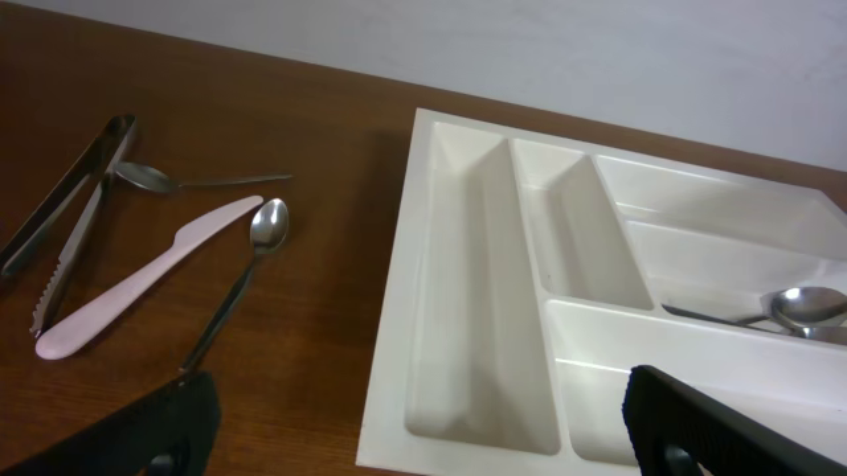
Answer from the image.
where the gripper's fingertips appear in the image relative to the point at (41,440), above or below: above
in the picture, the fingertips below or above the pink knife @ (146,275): below
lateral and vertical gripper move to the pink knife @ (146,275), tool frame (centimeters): left: 17.5 and down: 6.7
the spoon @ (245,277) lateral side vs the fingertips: left
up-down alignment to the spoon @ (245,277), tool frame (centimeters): down: 7.8
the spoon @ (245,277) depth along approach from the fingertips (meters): 0.177
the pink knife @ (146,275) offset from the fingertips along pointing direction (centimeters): 16.0
